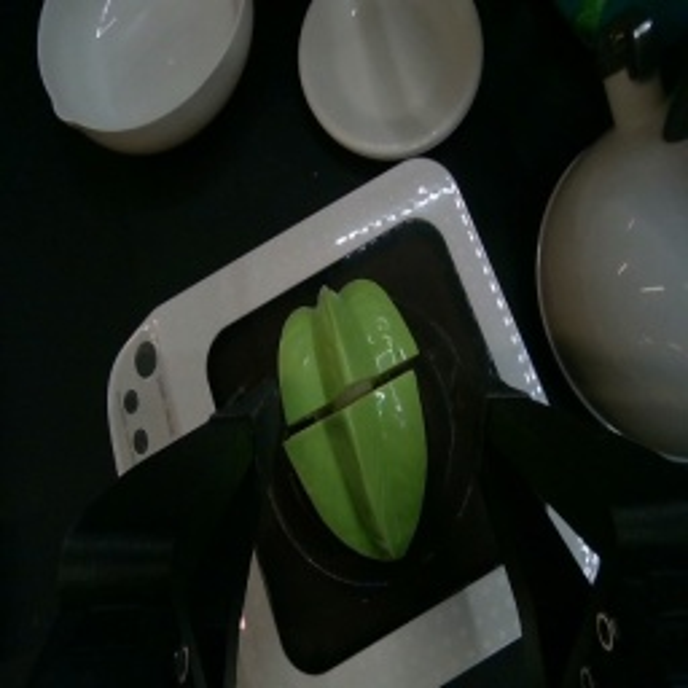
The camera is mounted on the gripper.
(1) Camera distance of the white kitchen scale at x=192, y=353?
(a) 7.3cm
(b) 12.8cm
(c) 22.3cm
Solution: c
(2) How far apart, point to point, are pixel x=149, y=267 and the white kitchen scale at x=192, y=353?
(a) 3.5cm
(b) 6.0cm
Solution: b
(3) What's the distance to pixel x=237, y=38 from the camera position?
(a) 34.3cm
(b) 24.4cm
Solution: b
(4) For this image, determine the depth of pixel x=520, y=307.
(a) 7.7cm
(b) 13.3cm
(c) 40.0cm
(d) 23.1cm
Solution: d
(5) Give me the range from the camera to pixel x=124, y=205.
(a) 26.1cm
(b) 13.0cm
(c) 6.4cm
Solution: a
